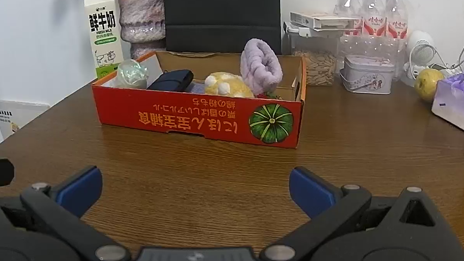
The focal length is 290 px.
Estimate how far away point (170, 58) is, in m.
0.63
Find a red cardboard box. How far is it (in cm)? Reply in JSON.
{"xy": [196, 122], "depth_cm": 40.4}
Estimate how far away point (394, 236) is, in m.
0.05
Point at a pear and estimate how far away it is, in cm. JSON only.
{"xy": [428, 85], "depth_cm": 43.3}
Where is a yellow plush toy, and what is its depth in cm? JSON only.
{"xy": [227, 85], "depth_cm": 42.2}
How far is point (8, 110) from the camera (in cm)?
107.0
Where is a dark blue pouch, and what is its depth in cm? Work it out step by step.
Pixel: (173, 80)
Endpoints: (154, 80), (192, 80)
Size in the image = 192 - 154 = 38 px
Physical size: about 6.9 cm
Depth = focal length * physical size / size in the image = 290 * 6.9 / 38 = 52.7 cm
